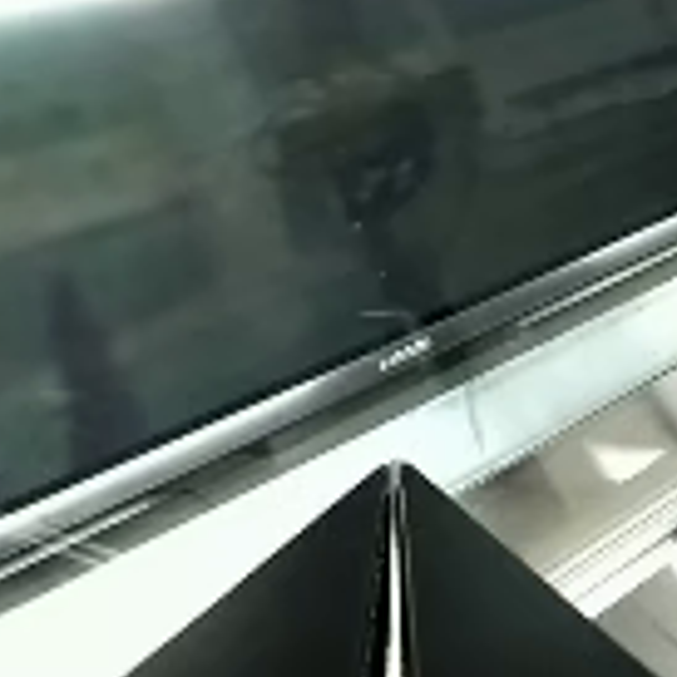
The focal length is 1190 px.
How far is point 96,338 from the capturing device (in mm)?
396

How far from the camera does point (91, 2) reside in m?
0.392

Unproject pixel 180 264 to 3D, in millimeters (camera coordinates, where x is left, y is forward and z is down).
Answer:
(54, 412, -26)

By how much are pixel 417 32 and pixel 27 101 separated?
0.162m

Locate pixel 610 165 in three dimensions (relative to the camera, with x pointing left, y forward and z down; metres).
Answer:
(-0.122, 0.527, -0.078)

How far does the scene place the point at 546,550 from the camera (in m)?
0.507

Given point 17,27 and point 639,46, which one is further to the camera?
point 639,46

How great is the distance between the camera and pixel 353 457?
0.452 metres

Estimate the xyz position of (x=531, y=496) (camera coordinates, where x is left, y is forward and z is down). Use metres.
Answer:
(-0.082, 0.502, 0.067)

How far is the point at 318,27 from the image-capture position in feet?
1.448

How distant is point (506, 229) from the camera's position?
0.494 metres

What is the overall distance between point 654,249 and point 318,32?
199 millimetres

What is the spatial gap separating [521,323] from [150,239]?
0.561ft

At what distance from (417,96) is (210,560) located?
196 millimetres

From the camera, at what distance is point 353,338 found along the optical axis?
1.482ft

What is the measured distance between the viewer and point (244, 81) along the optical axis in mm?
424

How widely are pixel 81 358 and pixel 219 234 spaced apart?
6.6 cm

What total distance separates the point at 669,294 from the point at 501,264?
4.11 inches

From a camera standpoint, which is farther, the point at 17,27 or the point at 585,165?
the point at 585,165

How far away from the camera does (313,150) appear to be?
1.446ft
